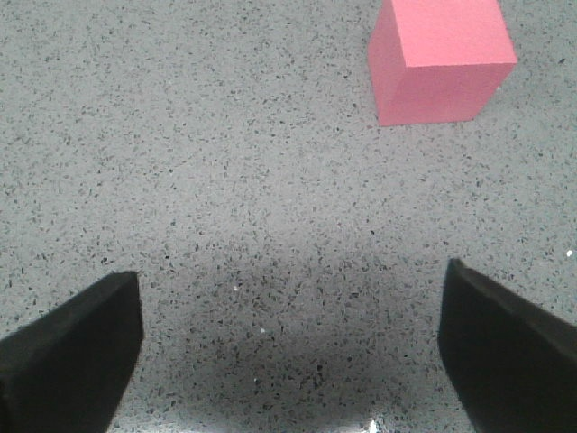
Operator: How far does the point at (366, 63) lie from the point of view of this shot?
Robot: 294 mm
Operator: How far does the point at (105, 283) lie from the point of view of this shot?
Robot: 93 mm
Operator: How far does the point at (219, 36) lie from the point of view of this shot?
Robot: 299 mm
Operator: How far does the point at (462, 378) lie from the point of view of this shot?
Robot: 94 mm
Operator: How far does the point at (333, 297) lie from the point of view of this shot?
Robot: 236 mm
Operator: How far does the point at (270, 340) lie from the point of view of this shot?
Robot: 227 mm
